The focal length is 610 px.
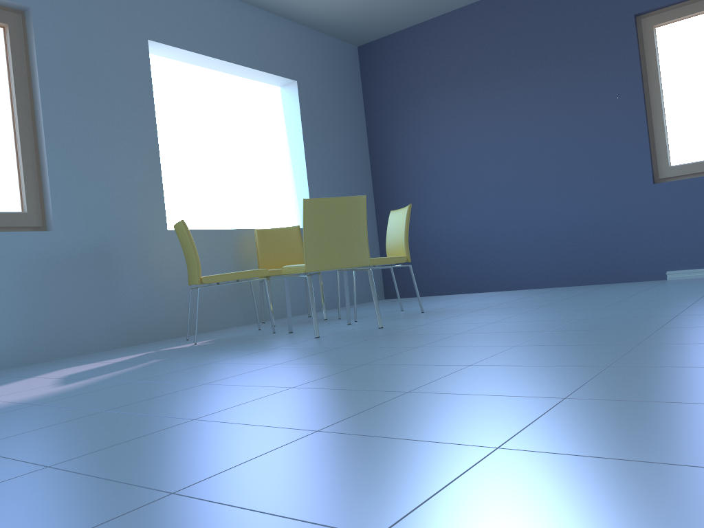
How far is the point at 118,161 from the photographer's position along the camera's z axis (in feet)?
12.4

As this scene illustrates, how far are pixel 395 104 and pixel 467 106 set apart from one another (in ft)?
2.48

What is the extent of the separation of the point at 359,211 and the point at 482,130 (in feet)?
8.29

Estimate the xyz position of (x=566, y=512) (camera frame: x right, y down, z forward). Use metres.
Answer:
(0.26, 0.30, 0.73)

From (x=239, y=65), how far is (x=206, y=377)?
3.23 meters

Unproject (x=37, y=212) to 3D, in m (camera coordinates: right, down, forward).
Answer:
(-1.75, -0.29, 3.39)

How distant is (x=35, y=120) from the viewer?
11.3ft

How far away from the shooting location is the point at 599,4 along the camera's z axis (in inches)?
183

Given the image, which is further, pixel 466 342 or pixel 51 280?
pixel 51 280

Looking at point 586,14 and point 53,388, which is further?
point 586,14

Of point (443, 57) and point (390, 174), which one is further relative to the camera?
point (390, 174)

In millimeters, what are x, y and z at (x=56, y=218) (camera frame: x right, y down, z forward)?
(-1658, -257, 3423)

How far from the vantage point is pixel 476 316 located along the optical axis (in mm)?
3261

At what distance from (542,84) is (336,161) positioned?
186 centimetres

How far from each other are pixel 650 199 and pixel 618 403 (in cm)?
380

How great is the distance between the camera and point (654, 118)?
4.51m

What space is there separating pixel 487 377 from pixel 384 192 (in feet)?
14.5

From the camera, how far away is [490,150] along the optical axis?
17.2 ft

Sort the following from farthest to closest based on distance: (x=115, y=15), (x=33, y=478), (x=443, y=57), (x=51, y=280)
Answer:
(x=443, y=57) > (x=115, y=15) > (x=51, y=280) > (x=33, y=478)

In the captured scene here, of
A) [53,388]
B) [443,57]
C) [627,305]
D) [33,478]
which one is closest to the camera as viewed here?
[33,478]

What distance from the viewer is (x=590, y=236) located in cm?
478

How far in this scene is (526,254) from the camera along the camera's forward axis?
201 inches

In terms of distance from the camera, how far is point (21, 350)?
10.5 feet
